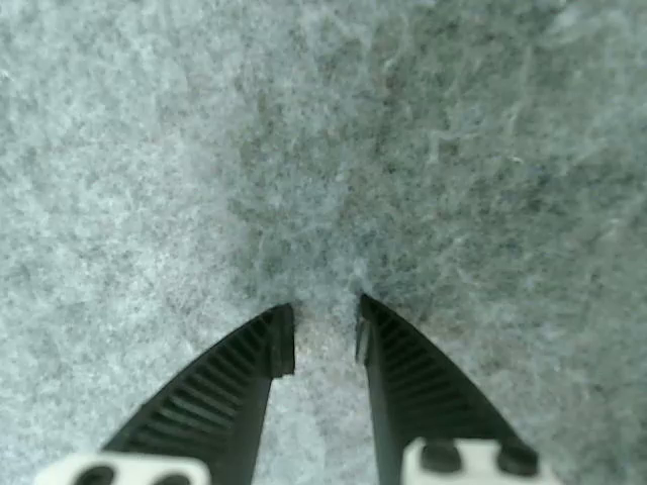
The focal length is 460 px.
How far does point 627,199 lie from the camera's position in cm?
13.7

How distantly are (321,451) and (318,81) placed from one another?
133 millimetres

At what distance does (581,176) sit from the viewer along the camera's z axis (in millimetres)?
135

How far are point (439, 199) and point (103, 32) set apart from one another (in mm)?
105

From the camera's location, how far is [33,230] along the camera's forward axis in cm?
14.2

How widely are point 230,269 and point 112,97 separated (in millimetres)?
60

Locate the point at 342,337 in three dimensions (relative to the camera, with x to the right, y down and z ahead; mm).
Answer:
(7, 32, 157)

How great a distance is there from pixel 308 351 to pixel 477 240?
0.221ft

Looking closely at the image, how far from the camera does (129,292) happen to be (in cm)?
14.9

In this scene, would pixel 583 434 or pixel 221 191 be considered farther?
pixel 583 434

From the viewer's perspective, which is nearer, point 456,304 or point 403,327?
point 403,327

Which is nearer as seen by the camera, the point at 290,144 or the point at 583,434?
the point at 290,144

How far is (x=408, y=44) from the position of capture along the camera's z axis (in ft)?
0.407

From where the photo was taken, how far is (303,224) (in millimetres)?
142

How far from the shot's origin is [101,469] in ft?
0.225

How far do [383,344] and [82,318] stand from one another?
0.102m

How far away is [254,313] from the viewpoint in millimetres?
153

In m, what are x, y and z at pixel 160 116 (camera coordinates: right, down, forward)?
(-0.045, -0.036, 0.130)

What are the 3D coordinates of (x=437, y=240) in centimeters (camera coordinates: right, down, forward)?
(3.7, -0.1, 14.3)

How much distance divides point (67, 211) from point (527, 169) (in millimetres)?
139

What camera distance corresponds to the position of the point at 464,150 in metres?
0.134
